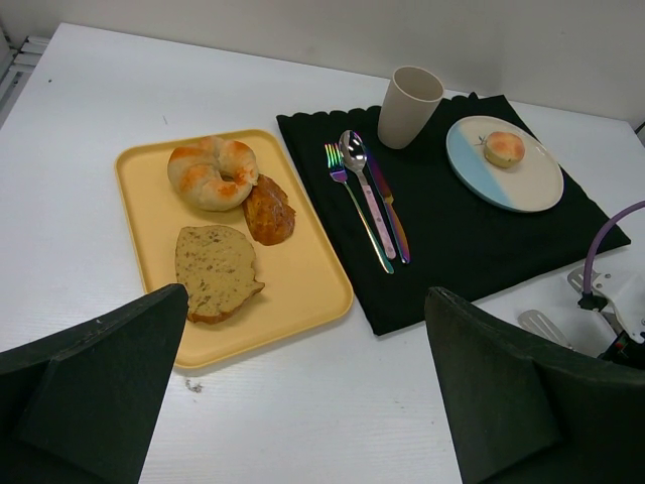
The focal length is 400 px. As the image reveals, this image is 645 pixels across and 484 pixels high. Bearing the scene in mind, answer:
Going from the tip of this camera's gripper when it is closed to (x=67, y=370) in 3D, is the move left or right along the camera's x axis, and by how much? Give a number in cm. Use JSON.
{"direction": "left", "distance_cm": 4.7}

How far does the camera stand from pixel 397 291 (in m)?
0.479

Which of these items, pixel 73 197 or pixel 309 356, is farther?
pixel 73 197

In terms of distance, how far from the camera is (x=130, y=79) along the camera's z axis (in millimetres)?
585

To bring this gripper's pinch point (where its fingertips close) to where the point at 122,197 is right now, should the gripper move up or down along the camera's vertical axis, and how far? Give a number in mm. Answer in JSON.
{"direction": "up", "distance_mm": 78}

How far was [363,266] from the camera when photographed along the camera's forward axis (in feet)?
1.599

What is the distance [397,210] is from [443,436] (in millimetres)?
286

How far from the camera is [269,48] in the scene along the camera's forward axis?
0.666m

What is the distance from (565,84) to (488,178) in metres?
0.320

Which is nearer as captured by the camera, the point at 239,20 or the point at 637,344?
the point at 637,344

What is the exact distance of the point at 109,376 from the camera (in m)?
0.097

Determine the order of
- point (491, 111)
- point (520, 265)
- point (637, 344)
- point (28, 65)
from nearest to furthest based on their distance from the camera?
point (637, 344) → point (520, 265) → point (28, 65) → point (491, 111)

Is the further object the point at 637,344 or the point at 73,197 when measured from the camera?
the point at 73,197

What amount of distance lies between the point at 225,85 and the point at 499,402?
0.637 metres

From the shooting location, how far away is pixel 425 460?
39.1cm

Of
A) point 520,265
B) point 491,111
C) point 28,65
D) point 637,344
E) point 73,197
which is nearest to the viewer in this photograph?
point 637,344

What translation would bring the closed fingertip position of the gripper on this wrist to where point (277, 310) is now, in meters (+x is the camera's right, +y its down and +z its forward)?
(-0.040, 0.052, 0.292)

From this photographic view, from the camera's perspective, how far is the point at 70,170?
0.483 metres

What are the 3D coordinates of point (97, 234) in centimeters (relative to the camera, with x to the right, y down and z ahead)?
(-25.3, -1.6, 44.6)

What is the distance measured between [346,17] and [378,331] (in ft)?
1.635

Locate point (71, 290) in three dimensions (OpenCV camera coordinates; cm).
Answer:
(-25.9, 4.4, 40.8)

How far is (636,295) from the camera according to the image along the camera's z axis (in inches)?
16.25

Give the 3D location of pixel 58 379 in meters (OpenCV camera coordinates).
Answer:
(-0.053, 0.027, 0.080)

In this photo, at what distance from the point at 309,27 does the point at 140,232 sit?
1.421 feet

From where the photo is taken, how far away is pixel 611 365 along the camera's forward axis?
0.248 feet

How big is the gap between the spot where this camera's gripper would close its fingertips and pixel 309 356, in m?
0.291

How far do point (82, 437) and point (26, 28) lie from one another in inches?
30.37
